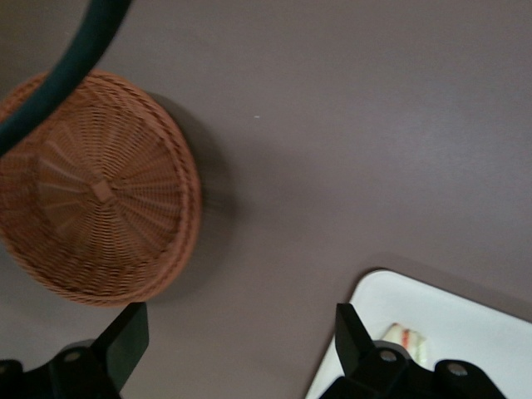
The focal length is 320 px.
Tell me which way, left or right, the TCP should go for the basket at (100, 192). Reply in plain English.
Left, judging by the image.

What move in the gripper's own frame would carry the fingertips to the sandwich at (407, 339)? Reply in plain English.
7.5 in right, 6.2 in down and 8.6 in forward from the fingertips.

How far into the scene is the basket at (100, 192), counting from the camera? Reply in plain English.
Maybe 16.7 in.

